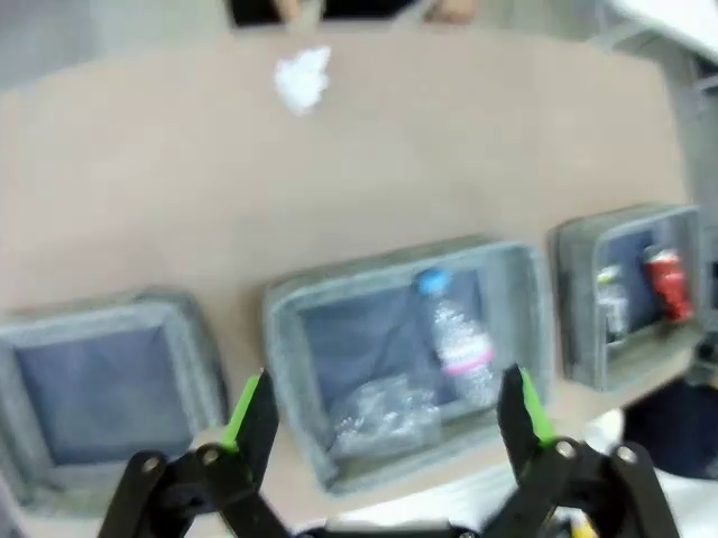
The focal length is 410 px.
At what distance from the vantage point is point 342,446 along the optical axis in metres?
0.434

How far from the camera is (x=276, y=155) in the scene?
40.7 cm

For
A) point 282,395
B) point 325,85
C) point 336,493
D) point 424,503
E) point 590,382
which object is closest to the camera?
point 282,395

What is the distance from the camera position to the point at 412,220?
0.450m

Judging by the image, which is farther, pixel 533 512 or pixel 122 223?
pixel 122 223

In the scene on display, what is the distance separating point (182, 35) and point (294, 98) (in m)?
1.129

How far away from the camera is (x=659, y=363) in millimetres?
484

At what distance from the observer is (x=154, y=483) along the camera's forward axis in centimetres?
8.2

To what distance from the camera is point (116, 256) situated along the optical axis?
1.206 ft

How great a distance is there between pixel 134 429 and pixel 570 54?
0.782m

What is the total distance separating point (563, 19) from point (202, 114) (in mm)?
1966

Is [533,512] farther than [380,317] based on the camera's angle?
No

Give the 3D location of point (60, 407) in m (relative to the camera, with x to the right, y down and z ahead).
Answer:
(-0.347, 0.150, 0.352)

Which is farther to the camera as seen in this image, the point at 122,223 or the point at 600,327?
the point at 600,327

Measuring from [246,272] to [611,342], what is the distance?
479 millimetres

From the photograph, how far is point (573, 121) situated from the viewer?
1.671 ft

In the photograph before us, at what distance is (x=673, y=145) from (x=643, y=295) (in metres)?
0.310

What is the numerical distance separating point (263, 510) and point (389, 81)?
45.5 centimetres

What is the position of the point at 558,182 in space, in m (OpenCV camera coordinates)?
(0.264, -0.128, 0.504)

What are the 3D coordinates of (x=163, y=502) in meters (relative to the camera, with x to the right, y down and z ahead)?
(-0.051, 0.058, 0.083)

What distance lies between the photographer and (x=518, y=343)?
1.519 feet

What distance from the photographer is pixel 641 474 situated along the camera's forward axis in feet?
0.249

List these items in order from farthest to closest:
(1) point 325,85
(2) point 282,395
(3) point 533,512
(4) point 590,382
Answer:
(4) point 590,382 > (1) point 325,85 > (2) point 282,395 > (3) point 533,512
